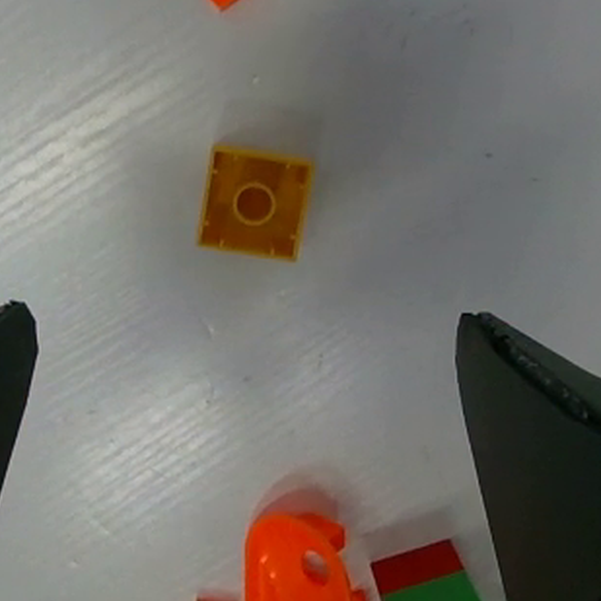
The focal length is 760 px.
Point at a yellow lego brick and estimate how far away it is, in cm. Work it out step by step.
Pixel: (257, 193)
Opposite edges: (204, 194), (304, 212)
Span in the image = √((304 − 204)² + (212 − 194)²) = 102 px
Physical span ≈ 3.2 cm
Depth = focal length × physical span ÷ span in the image = 760 × 3.2 ÷ 102 = 23.8 cm
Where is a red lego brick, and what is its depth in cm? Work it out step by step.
Pixel: (407, 568)
Opposite edges: (376, 579), (456, 554)
Span in the image = √((456 − 376)² + (579 − 554)²) = 84 px
Physical span ≈ 3.0 cm
Depth = focal length × physical span ÷ span in the image = 760 × 3.0 ÷ 84 = 27.1 cm
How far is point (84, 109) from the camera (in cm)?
24.8
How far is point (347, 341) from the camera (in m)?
0.27
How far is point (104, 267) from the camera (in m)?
0.26
